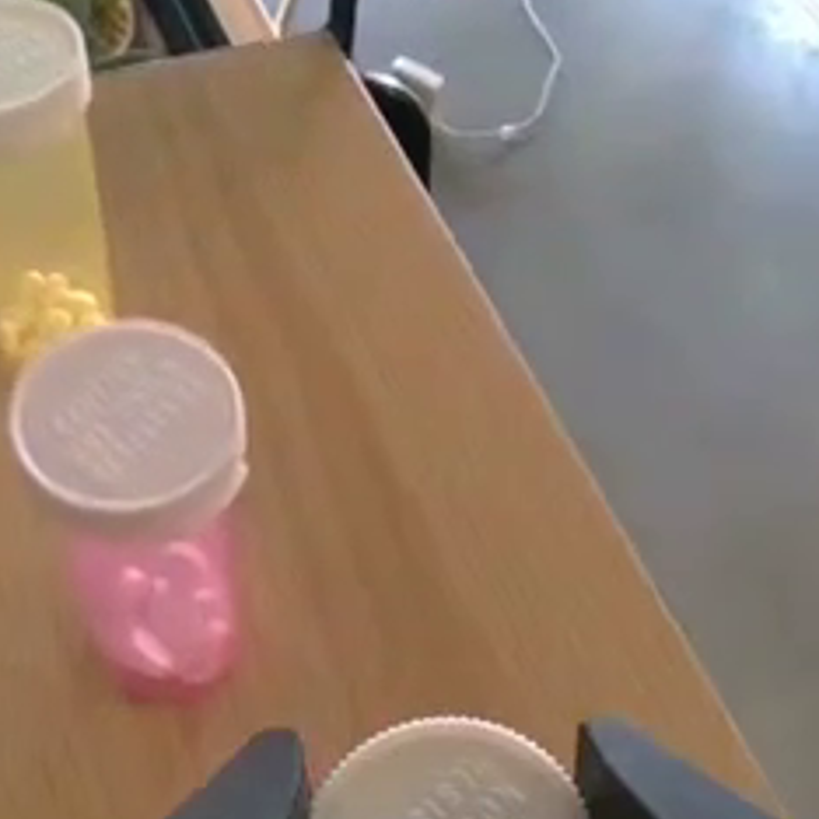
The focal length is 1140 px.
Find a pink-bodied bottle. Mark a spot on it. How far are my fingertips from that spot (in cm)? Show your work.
Where the fingertips would meet: pixel (451, 771), depth: about 10.9 cm
Pink-bodied bottle: pixel (127, 418), depth: about 12.6 cm
Forward = object depth - fingertip depth = 12.6 - 10.9 = 1.7 cm
Right of the fingertips: about -3.4 cm
Down from the fingertips: about -3.6 cm
Total distance = sqrt(forward^2 + right^2 + down^2) = sqrt(1.7^2 + (-3.4)^2 + (-3.6)^2) = 5.2 cm
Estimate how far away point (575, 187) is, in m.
1.614
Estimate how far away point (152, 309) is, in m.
0.210
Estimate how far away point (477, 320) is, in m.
0.214
